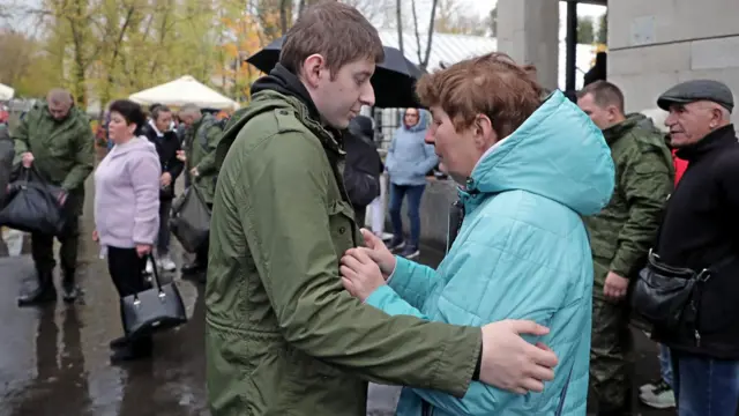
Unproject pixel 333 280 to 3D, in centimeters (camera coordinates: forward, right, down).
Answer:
(157, -8, 16)

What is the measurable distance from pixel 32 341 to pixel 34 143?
7.12 ft

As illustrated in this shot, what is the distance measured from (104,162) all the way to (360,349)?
14.7 ft

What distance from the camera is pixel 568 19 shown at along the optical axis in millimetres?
14336

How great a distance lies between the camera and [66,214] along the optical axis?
22.1 ft

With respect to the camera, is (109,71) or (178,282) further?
(109,71)

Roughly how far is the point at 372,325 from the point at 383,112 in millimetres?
14768

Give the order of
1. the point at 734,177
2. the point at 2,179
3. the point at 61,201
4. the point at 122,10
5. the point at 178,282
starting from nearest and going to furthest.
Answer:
1. the point at 734,177
2. the point at 2,179
3. the point at 61,201
4. the point at 178,282
5. the point at 122,10

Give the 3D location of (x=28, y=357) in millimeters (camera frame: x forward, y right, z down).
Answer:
(5699, -2728, 1196)

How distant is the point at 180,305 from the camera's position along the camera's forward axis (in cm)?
535

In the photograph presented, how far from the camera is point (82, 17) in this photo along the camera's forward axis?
96.0 ft

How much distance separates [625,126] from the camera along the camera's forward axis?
14.1 ft

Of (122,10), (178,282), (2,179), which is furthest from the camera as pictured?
(122,10)

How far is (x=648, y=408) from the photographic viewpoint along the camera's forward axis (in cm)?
466

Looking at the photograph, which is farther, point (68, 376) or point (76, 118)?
point (76, 118)

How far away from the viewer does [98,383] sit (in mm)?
5180

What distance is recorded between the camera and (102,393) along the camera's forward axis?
16.4ft

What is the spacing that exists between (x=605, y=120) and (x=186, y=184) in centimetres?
758

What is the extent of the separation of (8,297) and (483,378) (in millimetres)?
7158

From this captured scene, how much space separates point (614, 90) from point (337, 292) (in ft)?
11.0

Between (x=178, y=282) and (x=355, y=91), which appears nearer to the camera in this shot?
(x=355, y=91)

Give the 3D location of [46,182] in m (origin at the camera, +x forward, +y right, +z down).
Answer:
(6.73, -3.05, -0.25)

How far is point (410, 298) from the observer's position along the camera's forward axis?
2.13 metres
